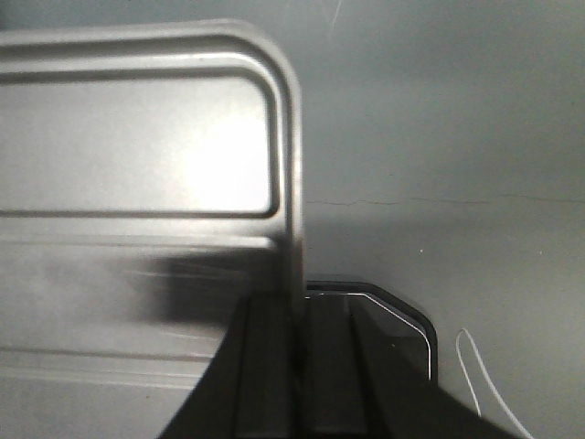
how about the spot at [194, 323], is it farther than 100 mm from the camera Yes.
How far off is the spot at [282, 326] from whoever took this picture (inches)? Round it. Along the camera's viewing axis, the spot at [282, 326] is 4 in out.
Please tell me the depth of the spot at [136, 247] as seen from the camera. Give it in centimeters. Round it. The spot at [136, 247] lies at roughly 13 cm from the camera.
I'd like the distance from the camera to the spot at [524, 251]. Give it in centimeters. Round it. The z-distance from the camera to the spot at [524, 251] is 89 cm.
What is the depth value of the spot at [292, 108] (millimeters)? The camera is separated from the spot at [292, 108] by 121 mm.
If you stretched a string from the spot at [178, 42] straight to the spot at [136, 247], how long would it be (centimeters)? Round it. The 3D distance between the spot at [178, 42] and the spot at [136, 247] comes to 6 cm.
